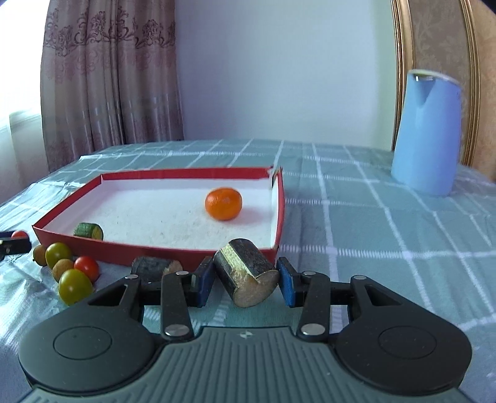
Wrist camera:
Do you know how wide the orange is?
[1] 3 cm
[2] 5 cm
[2]

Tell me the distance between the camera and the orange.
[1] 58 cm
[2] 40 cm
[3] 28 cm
[3]

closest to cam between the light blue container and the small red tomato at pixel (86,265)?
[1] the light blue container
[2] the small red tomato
[2]

